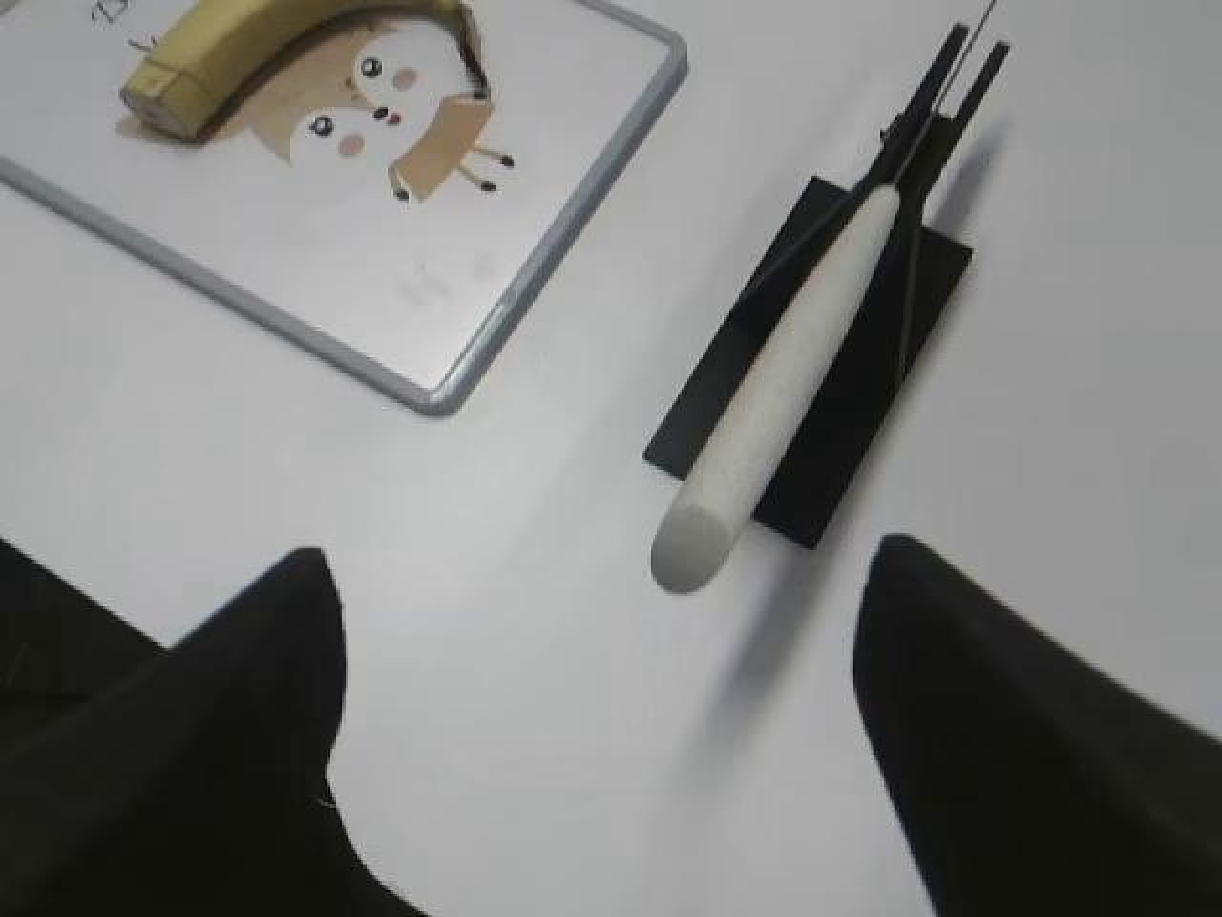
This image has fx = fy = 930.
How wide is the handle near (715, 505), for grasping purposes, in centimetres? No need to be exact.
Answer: ~2cm
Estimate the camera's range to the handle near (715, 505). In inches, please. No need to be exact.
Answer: ~9in
